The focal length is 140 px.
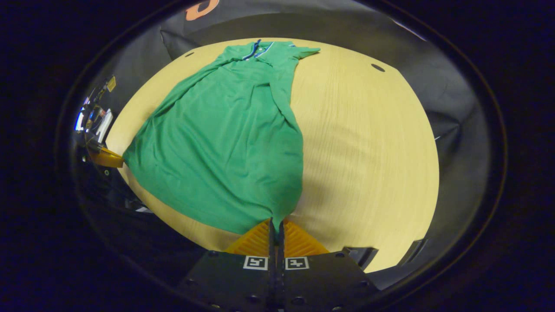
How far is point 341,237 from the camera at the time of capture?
132mm

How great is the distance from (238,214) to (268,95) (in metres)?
0.20

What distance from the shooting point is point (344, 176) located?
0.523 feet

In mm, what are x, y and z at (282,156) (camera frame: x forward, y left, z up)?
(165, -5, 4)

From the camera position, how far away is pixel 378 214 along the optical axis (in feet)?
0.45

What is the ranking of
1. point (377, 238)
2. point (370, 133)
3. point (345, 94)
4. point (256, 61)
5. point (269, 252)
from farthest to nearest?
point (256, 61)
point (345, 94)
point (370, 133)
point (377, 238)
point (269, 252)

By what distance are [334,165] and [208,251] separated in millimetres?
167

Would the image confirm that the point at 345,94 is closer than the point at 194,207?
No

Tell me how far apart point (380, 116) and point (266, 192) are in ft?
0.80

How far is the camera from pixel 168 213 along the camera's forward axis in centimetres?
14.8

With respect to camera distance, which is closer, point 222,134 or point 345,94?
point 222,134

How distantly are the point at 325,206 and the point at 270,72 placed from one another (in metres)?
0.29

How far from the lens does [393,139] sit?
0.17m

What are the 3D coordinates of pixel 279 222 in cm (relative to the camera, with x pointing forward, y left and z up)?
(13.4, -0.1, -7.5)

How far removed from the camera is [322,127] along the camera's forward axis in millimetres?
185

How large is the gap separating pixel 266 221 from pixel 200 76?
1.137 feet

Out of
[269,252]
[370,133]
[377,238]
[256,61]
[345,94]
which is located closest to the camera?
[269,252]

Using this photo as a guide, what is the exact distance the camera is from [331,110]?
19.7cm

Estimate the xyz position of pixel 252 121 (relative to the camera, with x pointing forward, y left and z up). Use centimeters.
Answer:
(18.4, 3.6, 6.0)

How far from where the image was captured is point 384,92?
0.722 ft

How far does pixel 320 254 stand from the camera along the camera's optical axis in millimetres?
65

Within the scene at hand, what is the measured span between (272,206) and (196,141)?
14.5 centimetres

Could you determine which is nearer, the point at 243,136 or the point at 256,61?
the point at 243,136
